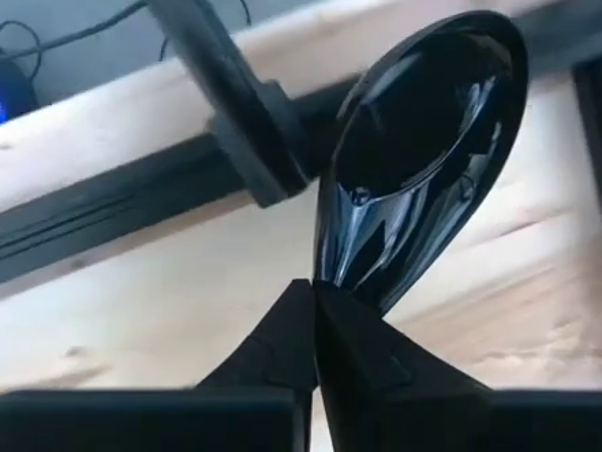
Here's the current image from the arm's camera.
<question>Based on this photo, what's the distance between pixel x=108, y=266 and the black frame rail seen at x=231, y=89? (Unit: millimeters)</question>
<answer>~79 mm</answer>
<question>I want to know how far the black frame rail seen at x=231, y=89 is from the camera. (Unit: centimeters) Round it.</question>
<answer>~12 cm</answer>
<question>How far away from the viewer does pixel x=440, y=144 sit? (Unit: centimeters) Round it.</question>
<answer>~11 cm</answer>
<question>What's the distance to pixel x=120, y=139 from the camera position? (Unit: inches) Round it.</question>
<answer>~6 in</answer>
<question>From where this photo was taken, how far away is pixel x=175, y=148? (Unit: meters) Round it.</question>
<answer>~0.13 m</answer>
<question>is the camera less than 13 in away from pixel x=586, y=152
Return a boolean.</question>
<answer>true</answer>
